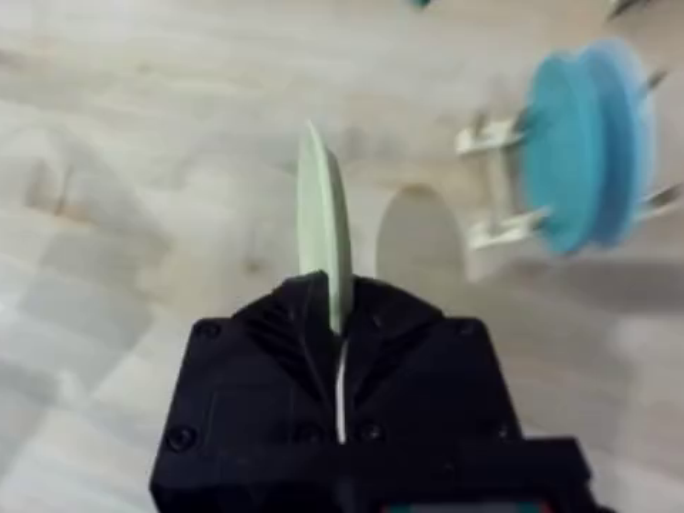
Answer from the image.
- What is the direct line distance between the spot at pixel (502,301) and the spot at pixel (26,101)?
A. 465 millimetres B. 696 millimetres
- A
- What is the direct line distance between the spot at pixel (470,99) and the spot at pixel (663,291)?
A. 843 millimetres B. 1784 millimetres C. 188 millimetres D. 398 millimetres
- C
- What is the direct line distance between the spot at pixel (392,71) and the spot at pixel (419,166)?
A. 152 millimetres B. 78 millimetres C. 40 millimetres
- B
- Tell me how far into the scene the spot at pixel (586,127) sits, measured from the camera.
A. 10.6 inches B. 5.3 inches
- A
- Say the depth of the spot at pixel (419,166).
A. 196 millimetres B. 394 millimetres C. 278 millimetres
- B
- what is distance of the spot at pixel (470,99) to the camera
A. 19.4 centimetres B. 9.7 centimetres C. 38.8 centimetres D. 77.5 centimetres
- C
